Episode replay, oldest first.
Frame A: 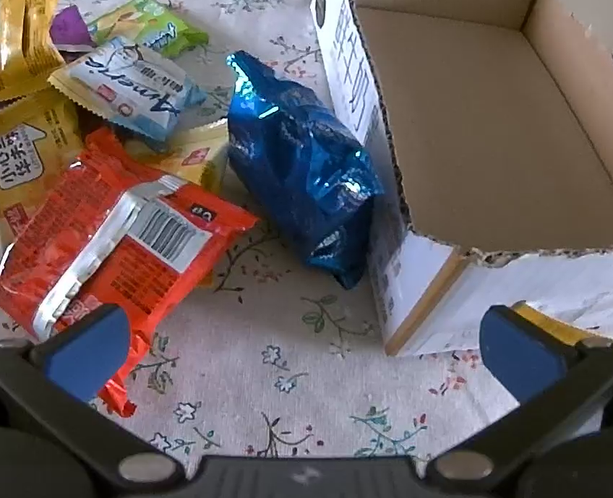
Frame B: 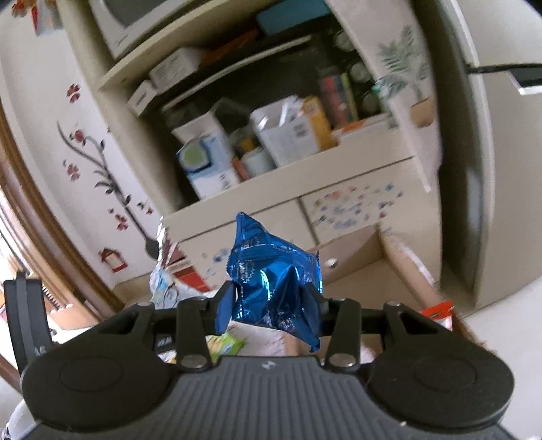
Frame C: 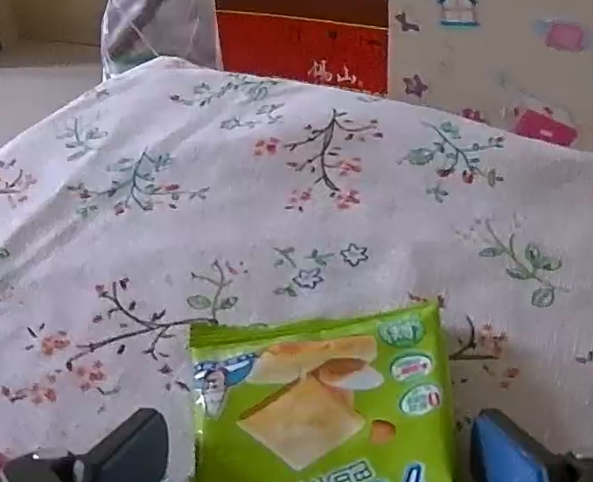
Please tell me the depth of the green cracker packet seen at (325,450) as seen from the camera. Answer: Estimated at 127 mm.
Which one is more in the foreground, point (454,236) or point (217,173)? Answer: It looks like point (454,236) is nearer.
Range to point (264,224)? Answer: 227 mm, roughly.
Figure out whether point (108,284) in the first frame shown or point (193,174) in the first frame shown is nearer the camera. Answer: Closer: point (108,284) in the first frame shown
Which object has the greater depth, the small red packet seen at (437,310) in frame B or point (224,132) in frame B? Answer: Looks like point (224,132) in frame B.
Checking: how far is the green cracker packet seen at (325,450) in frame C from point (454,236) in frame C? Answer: That's roughly 109 mm.
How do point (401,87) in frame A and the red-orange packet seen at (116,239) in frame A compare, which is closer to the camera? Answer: Pretty sure it's the red-orange packet seen at (116,239) in frame A.
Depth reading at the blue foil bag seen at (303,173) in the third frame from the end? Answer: 214 mm.
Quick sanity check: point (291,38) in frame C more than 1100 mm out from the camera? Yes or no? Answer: no
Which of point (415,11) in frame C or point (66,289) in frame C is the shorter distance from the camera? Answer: Point (66,289) in frame C is nearer.
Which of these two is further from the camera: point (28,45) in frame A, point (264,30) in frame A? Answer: Point (264,30) in frame A sits farther back.
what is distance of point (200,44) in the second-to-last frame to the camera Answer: I'd say 407 mm.
